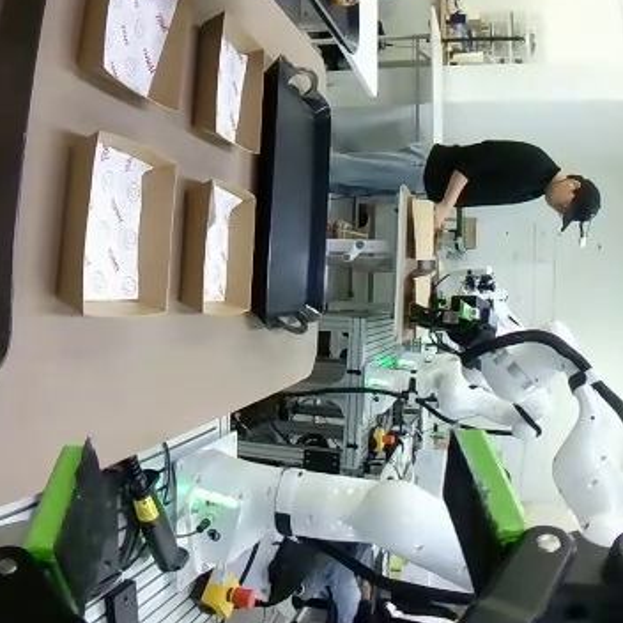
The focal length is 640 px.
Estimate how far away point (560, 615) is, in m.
0.088
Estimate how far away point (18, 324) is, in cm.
43.4
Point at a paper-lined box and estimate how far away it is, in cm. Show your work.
Location: (114, 271)
Opposite edges: (111, 315), (125, 139)
Apparent size = √((125 - 111)² + (315 - 139)²) = 177 px
Real size ≈ 15.5 cm
Distance = focal length · real size / apparent size = 640 · 15.5 / 177 = 56.0 cm
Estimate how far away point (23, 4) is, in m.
0.398
